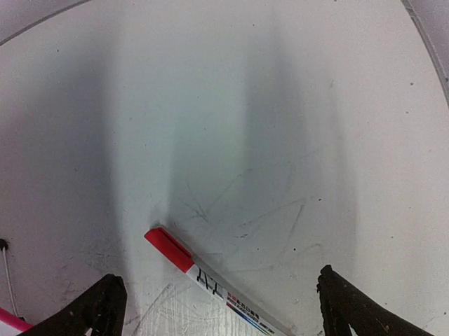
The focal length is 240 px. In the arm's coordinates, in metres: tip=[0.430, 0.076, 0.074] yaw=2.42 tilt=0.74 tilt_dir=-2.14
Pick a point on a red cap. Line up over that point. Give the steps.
Red cap: pixel (171, 249)
Where the gripper would land: (237, 264)
Gap right in the picture ≈ -0.048 m
Gap up in the picture ≈ 0.009 m
Picture right, in the arm's axes = (cos(yaw), sin(yaw)) = (cos(2.42), sin(2.42)) = (-0.751, 0.661)
Picture up, in the arm's axes = (-sin(yaw), cos(yaw)) = (-0.661, -0.751)
Move = gap right × picture right + gap up × picture up = -0.048 × (-0.751, 0.661) + 0.009 × (-0.661, -0.751) = (0.030, -0.038) m
Goal = tip + move = (0.430, 0.076) + (0.030, -0.038) = (0.460, 0.038) m
Length of the move = √(0.030² + (-0.038)²) = 0.048 m
Lined up before moving (within 0.02 m)? 0.048 ≥ 0.02, so no
